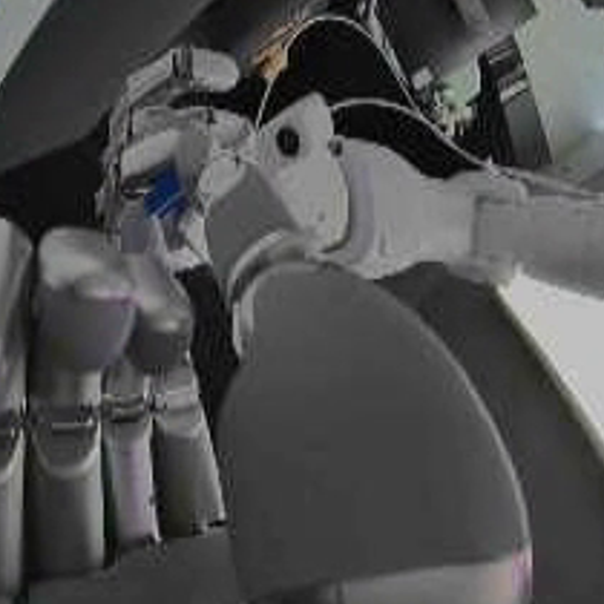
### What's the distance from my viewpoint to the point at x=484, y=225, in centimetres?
40.0 centimetres.

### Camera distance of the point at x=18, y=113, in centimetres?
35.3 centimetres.

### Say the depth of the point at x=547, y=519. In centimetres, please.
142.3 centimetres.

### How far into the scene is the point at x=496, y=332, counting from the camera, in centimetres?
212.8 centimetres.

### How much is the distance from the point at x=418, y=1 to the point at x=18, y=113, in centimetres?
119.6 centimetres.

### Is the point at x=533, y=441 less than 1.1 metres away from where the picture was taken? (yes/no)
No.

